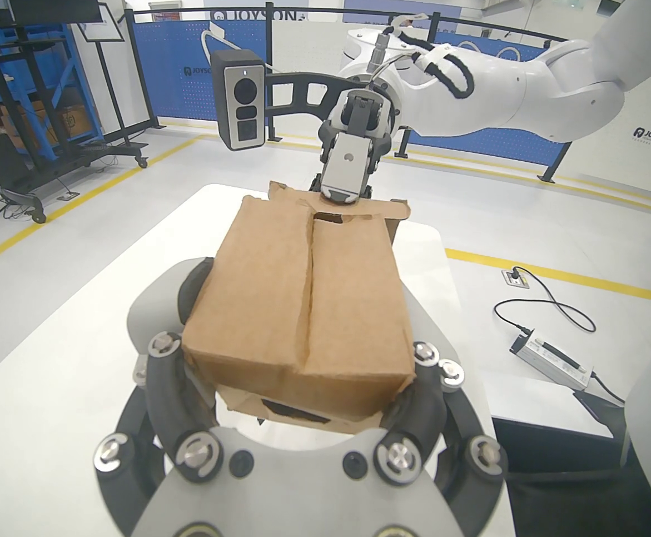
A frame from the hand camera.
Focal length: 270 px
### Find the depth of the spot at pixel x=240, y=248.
0.10 m.

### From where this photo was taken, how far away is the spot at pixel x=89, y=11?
1.55 m.

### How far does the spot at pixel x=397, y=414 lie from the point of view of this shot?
0.07 m.

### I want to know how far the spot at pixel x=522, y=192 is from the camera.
2.49 m.

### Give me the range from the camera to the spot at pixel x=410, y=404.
0.07 m.

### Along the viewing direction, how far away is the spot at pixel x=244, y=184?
2.10 m.

